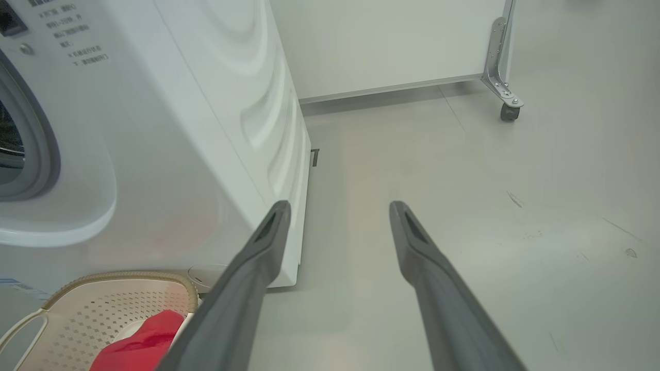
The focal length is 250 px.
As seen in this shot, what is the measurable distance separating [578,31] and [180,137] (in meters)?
1.663

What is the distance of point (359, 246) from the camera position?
0.520m

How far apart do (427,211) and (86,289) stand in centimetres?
64.6

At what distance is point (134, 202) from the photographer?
0.279 metres

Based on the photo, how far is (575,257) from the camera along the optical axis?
407 millimetres

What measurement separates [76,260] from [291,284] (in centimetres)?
33.6

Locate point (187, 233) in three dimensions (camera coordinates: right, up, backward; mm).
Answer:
(-177, -36, -324)

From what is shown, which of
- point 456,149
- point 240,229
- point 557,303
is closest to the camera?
point 240,229

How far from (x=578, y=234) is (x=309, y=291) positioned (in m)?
0.502

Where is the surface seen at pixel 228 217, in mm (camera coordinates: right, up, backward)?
(-117, -15, -302)

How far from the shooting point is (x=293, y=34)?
737mm

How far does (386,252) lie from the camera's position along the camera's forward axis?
498mm

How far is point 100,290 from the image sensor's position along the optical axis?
415mm

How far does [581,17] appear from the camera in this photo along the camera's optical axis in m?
1.163

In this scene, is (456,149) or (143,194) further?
(456,149)

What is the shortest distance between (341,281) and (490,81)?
0.775m

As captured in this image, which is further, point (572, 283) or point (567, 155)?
point (567, 155)

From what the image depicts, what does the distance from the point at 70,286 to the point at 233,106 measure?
0.403m

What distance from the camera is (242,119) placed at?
33.3 centimetres

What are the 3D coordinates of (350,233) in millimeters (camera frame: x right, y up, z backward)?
(52, -61, -549)

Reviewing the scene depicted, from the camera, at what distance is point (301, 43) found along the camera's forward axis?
0.755 metres

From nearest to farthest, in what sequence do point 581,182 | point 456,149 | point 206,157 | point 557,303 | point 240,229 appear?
point 206,157, point 240,229, point 557,303, point 581,182, point 456,149
